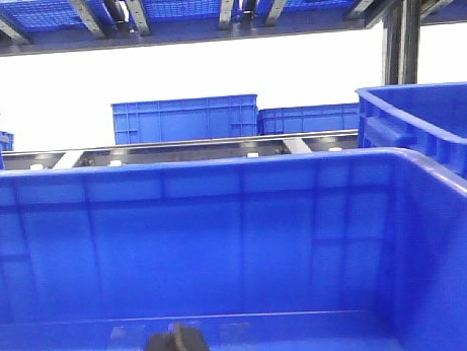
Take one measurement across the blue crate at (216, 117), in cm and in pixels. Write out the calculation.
Physical size ≈ 38.6 cm
Edge pixels: (113, 124), (257, 114)
Size in the image = sqrt((257 - 113)^2 + (124 - 114)^2) = 144 px
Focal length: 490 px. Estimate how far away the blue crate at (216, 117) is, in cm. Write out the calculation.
Distance from the camera = focal length * physical size / size in the image = 490 * 38.6 / 144 = 131.3 cm
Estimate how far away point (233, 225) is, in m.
0.44
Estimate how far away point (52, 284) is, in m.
0.47
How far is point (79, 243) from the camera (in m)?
0.45
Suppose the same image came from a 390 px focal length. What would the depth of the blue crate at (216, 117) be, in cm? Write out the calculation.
Distance from the camera = focal length * physical size / size in the image = 390 * 38.6 / 144 = 104.5 cm
